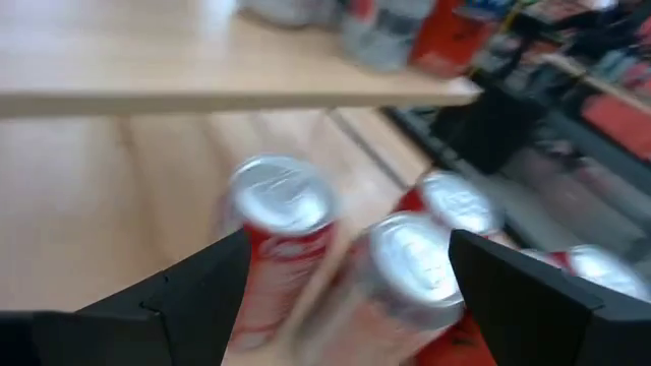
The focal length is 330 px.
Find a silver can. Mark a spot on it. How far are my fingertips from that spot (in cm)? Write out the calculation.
Where the fingertips would meet: at (354, 240), depth ≈ 10.9 cm
Silver can: at (380, 21), depth ≈ 23.6 cm
Forward = object depth - fingertip depth = 23.6 - 10.9 = 12.7 cm
Right of the fingertips ≈ 3.1 cm
Down from the fingertips ≈ -13.6 cm
Straight-line distance = √(forward² + right² + down²) = √(12.7² + 3.1² + (-13.6)²) = 18.9 cm
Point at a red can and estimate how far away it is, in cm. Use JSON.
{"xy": [591, 263], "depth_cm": 21.2}
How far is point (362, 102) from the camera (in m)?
0.235
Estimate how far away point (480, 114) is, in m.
2.246
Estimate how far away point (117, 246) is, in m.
0.239
